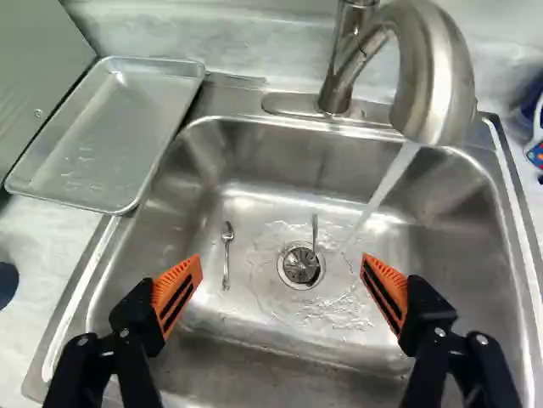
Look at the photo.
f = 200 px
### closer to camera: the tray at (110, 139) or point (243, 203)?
The tray at (110, 139), it seems.

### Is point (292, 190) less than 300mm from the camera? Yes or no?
no

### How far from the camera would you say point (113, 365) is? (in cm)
Roughly 9.7cm from the viewpoint.

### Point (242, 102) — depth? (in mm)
Point (242, 102) sits about 374mm away.

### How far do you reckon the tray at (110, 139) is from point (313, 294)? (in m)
Somewhere around 0.488m.

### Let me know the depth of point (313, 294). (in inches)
Approximately 17.3in.

